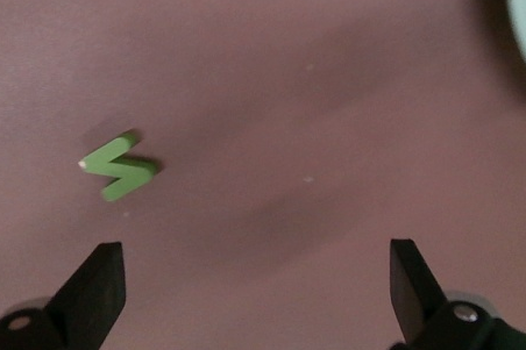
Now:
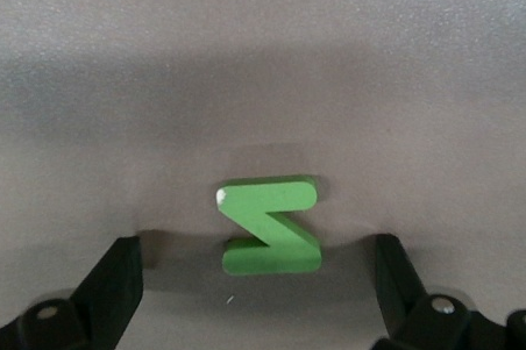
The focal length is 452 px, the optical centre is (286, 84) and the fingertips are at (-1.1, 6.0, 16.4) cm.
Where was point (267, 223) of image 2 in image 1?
[113, 167]
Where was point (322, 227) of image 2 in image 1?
[149, 154]
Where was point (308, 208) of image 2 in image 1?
[129, 149]
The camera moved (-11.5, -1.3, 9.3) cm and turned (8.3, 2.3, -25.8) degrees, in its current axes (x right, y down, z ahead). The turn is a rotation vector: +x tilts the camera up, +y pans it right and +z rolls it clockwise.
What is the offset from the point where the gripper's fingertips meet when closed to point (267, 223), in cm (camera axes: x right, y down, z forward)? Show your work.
In image 1: (113, 167)
Lens distortion: small
Without the rotation = (113, 167) rotated by (-8.3, -2.3, 25.8) degrees = (53, 144)
Shift in x = 53 - 267 = -214 px
Pixels from centre = 53 - 286 = -233 px
Depth = (focal length · move right - pixels from centre · move ahead) / shift = (452 · (-11.5) - (-233) · 9.3) / (-214) = (-5198 - (-2166.9)) / (-214) = -3031.1 / (-214) = 14.2 cm
Right of the camera = (x - centre x) · depth / focal length = (267 - 286) · 14.2 / 452 = -0.6 cm
Down from the camera = (y - centre y) · depth / focal length = (223 - 84) · 14.2 / 452 = 4.4 cm
From the fingertips = (right, down, depth) - fingertips = (-0.6, 4.4, 14.2) - (-1.1, 6.0, 16.4) = (0.5, -1.6, -2.2) cm
If I closed now, would that point be between the fingertips? no
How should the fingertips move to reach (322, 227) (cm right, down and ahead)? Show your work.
In image 1: (149, 154)
Lens distortion: small
Without the rotation = (149, 154) rotated by (-8.3, -2.3, 25.8) degrees = (94, 148)
Shift in x = 94 - 322 = -228 px
Pixels from centre = 94 - 286 = -192 px
Depth = (focal length · move right - pixels from centre · move ahead) / shift = (452 · (-11.5) - (-192) · 9.3) / (-228) = (-5198 - (-1785.6)) / (-228) = -3412.4 / (-228) = 15.0 cm
Right of the camera = (x - centre x) · depth / focal length = (322 - 286) · 15.0 / 452 = 1.2 cm
Down from the camera = (y - centre y) · depth / focal length = (227 - 84) · 15.0 / 452 = 4.7 cm
From the fingertips = (right, down, depth) - fingertips = (1.2, 4.7, 15.0) - (-1.1, 6.0, 16.4) = (2.3, -1.3, -1.4) cm
If I closed now, would that point be between the fingertips? maybe
